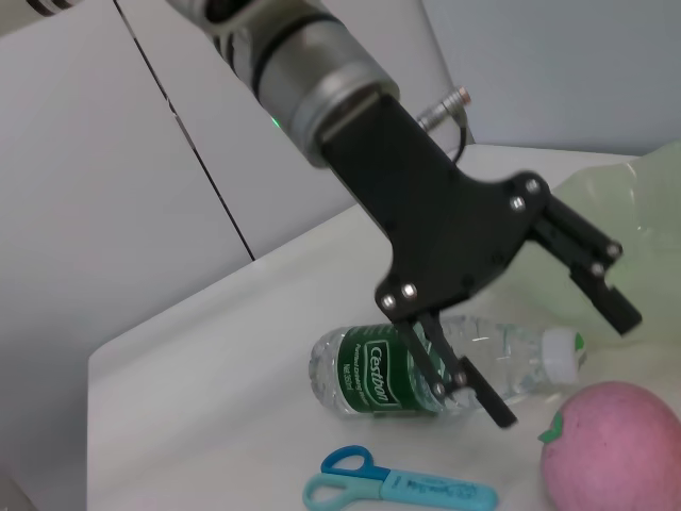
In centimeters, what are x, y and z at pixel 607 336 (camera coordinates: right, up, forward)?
(16.2, -5.0, 40.6)

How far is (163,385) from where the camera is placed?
63.6cm

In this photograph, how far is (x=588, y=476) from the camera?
0.278 meters

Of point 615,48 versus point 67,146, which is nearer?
point 615,48

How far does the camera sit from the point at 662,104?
0.612m

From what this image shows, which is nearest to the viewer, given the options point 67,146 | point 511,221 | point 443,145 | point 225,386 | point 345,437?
point 511,221

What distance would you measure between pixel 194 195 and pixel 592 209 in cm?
50.7

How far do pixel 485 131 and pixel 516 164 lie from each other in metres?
0.129

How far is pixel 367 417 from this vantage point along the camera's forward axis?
17.74 inches

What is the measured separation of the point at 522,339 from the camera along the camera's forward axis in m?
0.382

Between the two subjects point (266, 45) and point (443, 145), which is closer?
point (266, 45)

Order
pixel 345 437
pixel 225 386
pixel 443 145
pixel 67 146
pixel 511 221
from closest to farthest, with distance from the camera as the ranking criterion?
pixel 511 221, pixel 345 437, pixel 225 386, pixel 67 146, pixel 443 145

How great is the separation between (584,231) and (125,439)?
0.450m

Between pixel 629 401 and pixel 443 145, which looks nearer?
pixel 629 401

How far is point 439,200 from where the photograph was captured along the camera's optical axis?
279mm

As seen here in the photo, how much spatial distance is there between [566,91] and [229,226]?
1.468 ft

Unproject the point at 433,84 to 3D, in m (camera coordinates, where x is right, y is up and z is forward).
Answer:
(0.120, 0.241, 0.905)

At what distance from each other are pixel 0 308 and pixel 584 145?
2.307 ft

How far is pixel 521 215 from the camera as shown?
272mm

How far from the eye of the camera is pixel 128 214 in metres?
0.802

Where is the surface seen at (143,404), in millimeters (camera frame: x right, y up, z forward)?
(-195, -141, 620)

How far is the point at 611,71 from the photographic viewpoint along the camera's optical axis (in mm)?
644

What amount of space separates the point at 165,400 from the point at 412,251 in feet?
1.328
